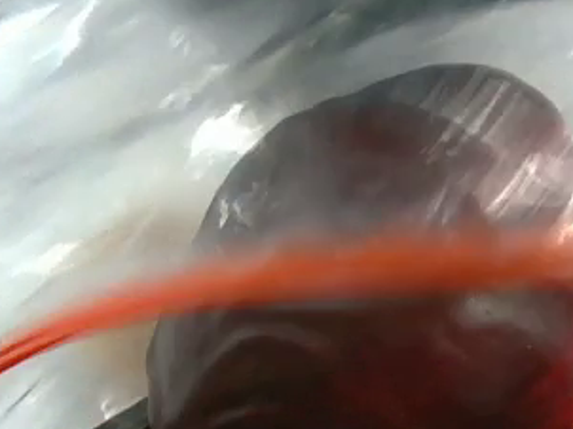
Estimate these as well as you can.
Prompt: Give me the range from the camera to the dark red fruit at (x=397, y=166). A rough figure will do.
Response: 0.11 m

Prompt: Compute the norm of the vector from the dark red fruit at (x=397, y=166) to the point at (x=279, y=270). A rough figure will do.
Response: 0.02 m

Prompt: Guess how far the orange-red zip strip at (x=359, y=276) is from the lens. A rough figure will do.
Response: 0.10 m

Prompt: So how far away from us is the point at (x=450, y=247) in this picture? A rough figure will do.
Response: 0.10 m

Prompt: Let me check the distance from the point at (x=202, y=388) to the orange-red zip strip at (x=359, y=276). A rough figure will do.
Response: 0.03 m

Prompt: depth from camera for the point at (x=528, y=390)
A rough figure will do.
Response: 0.09 m

